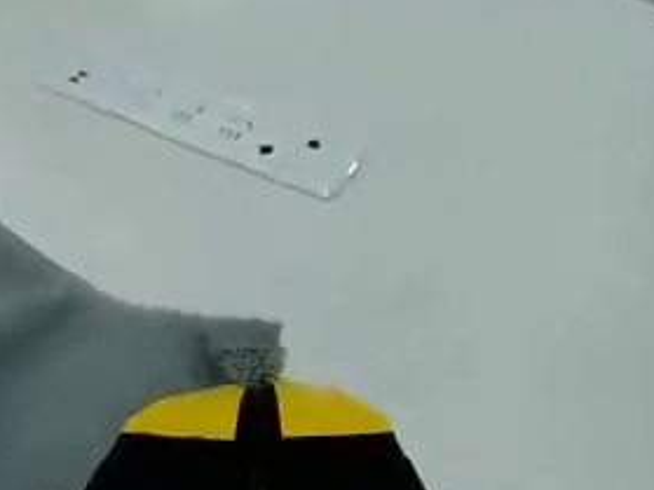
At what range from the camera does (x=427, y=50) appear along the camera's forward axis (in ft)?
1.42

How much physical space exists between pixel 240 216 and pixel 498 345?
0.539ft

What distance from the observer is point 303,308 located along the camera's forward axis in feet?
0.84

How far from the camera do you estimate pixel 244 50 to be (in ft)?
1.37

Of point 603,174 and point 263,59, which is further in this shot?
point 263,59

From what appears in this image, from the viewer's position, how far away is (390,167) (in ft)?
1.07

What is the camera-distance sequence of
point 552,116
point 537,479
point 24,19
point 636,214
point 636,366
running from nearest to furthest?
point 537,479
point 636,366
point 636,214
point 552,116
point 24,19

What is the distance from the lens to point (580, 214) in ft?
1.01

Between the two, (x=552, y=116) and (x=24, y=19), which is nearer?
(x=552, y=116)

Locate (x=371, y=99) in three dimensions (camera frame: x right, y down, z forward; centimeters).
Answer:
(3.7, -11.2, 37.6)

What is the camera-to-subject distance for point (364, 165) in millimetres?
327

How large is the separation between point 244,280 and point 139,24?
34.0 centimetres

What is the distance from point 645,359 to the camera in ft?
0.79

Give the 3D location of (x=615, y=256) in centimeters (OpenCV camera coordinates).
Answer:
(18.9, 1.5, 28.6)

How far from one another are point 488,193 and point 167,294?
209 millimetres

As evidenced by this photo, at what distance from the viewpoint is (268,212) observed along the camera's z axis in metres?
0.30

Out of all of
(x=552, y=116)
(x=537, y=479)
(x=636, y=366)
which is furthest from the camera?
(x=552, y=116)

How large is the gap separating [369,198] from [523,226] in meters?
0.10

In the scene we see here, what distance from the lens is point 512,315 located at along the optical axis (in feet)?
0.85

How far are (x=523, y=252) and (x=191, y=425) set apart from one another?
0.24 m

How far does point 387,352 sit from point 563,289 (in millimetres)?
115

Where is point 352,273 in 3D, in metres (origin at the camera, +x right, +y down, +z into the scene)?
(0.014, 0.015, 0.272)

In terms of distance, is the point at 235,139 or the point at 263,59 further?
the point at 263,59
